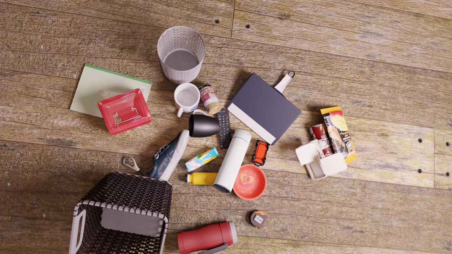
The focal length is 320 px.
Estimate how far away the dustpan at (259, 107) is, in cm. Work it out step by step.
Edges: (293, 71), (248, 127)
Actual size ≈ 27.7 cm
Size in pixels = √((293 - 248)² + (127 - 71)²) = 72 px
Depth = focal length · actual size / size in pixels = 320 · 27.7 / 72 = 123.1 cm
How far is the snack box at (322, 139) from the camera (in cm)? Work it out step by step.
Edges: (316, 125), (326, 156)
Actual size ≈ 12.6 cm
Size in pixels = √((326 - 316)² + (156 - 125)²) = 33 px
Depth = focal length · actual size / size in pixels = 320 · 12.6 / 33 = 122.2 cm
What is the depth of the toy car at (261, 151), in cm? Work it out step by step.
Edges: (264, 141), (256, 165)
Actual size ≈ 9.7 cm
Size in pixels = √((264 - 256)² + (165 - 141)²) = 25 px
Depth = focal length · actual size / size in pixels = 320 · 9.7 / 25 = 124.2 cm
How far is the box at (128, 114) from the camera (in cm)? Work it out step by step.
Edges: (103, 119), (146, 104)
Actual size ≈ 16.2 cm
Size in pixels = √((146 - 103)² + (119 - 104)²) = 46 px
Depth = focal length · actual size / size in pixels = 320 · 16.2 / 46 = 112.7 cm
